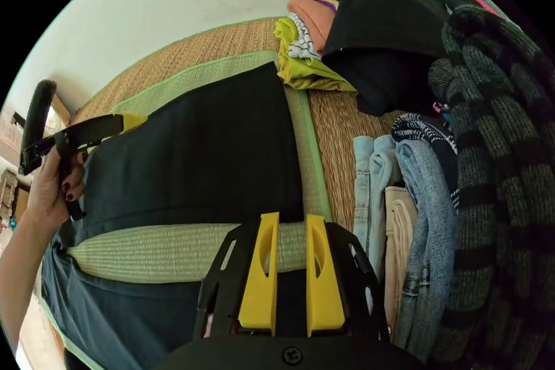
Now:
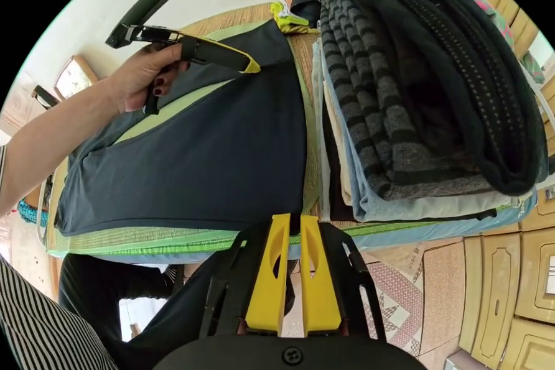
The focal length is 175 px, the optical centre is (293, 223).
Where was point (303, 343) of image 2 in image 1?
on the gripper
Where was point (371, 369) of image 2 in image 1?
on the gripper
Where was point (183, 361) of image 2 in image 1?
on the gripper
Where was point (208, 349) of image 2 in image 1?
on the gripper
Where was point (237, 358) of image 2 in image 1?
on the gripper
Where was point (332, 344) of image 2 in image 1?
on the gripper
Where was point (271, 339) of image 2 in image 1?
on the gripper
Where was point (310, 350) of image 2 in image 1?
on the gripper
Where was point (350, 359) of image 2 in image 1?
on the gripper
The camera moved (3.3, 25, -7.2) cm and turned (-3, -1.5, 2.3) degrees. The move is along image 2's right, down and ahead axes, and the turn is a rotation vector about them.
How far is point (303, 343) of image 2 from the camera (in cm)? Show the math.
Same point in image 1: it moves with the camera, so can't triangulate
Depth by eye ≈ 4.8 cm
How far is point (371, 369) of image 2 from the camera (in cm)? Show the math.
Same point in image 1: it moves with the camera, so can't triangulate
Depth by eye ≈ 4.0 cm
